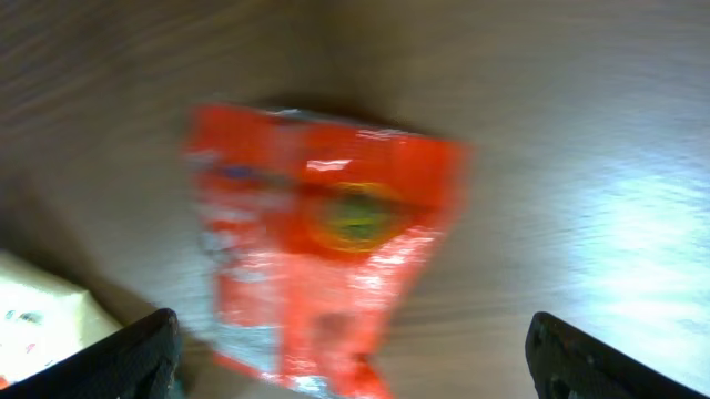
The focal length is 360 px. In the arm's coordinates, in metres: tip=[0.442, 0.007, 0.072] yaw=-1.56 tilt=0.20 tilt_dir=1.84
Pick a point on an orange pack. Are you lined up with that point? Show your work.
Orange pack: at (328, 193)
Going straight down, the gripper lands at: (375, 234)
Offset right in the picture ≈ -0.020 m
Offset up in the picture ≈ 0.012 m
Picture right, in the arm's axes = (cos(yaw), sin(yaw)) = (cos(-1.56), sin(-1.56)) = (0.011, -1.000)
Picture up, in the arm's axes = (-sin(yaw), cos(yaw)) = (1.000, 0.011)
Move = offset right × picture right + offset up × picture up = -0.020 × (0.011, -1.000) + 0.012 × (1.000, 0.011) = (0.012, 0.020) m
Goal = tip + move = (0.442, 0.007) + (0.012, 0.020) = (0.454, 0.027) m
Distance to move = √(0.012² + 0.020²) = 0.023 m
Lined up (within 0.02 m)? 0.023 ≥ 0.02, so no
